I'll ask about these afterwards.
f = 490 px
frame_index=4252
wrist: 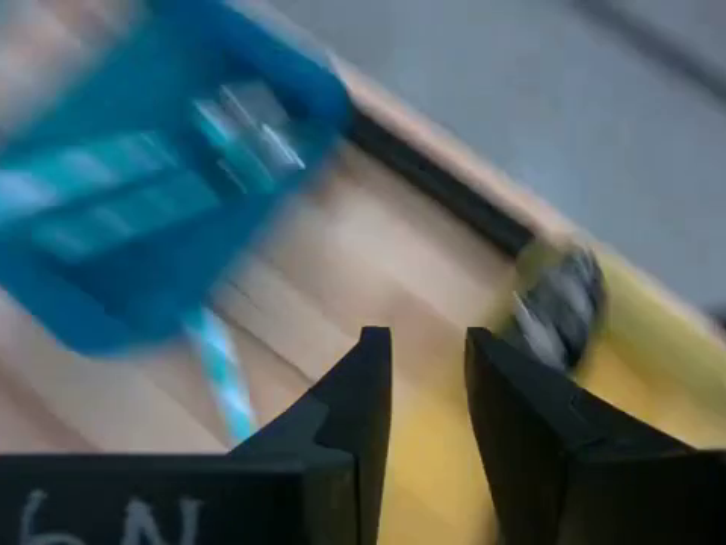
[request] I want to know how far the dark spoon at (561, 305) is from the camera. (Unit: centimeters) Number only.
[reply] 22.8
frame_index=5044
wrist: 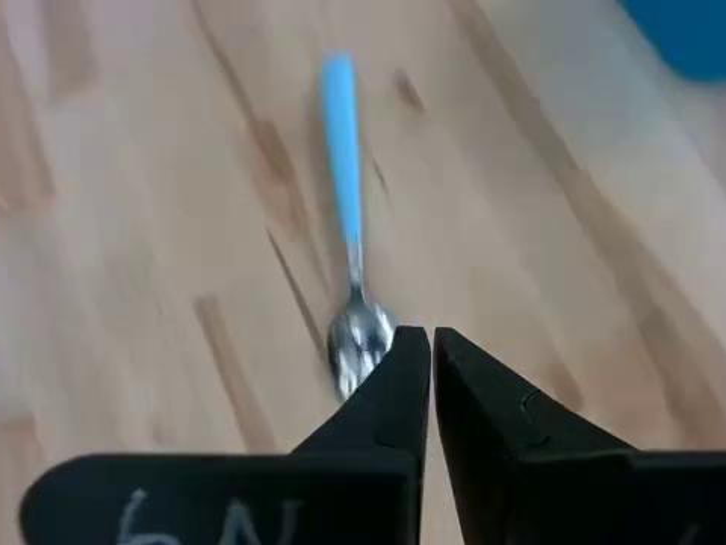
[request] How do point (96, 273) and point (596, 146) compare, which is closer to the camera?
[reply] point (596, 146)
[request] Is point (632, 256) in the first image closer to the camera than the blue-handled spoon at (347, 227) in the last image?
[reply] nope
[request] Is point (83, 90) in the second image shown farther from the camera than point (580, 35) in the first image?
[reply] nope
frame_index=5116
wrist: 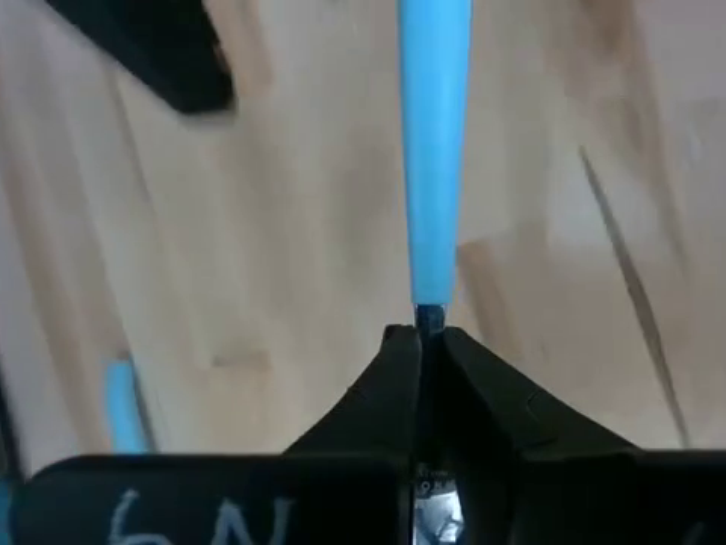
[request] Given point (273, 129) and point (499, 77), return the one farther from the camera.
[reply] point (273, 129)
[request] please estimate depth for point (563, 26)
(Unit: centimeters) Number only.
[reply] 12.9
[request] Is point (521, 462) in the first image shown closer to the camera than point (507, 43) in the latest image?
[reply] yep
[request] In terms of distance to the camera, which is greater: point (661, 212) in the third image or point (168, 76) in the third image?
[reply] point (661, 212) in the third image
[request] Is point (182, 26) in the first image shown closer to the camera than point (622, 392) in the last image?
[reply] nope
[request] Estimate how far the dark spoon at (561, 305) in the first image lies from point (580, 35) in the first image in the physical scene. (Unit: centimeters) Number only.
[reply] 137.0
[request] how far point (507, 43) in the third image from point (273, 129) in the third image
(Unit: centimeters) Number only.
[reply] 9.1
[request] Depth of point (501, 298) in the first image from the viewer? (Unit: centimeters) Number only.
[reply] 28.6
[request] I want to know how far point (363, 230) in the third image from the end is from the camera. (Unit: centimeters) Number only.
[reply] 29.9
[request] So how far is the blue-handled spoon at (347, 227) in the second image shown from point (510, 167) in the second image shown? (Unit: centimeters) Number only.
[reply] 7.4
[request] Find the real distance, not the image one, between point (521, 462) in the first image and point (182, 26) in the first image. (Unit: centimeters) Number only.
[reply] 32.1
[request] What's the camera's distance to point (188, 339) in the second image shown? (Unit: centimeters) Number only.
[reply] 21.9
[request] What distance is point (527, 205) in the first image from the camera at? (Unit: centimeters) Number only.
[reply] 29.1
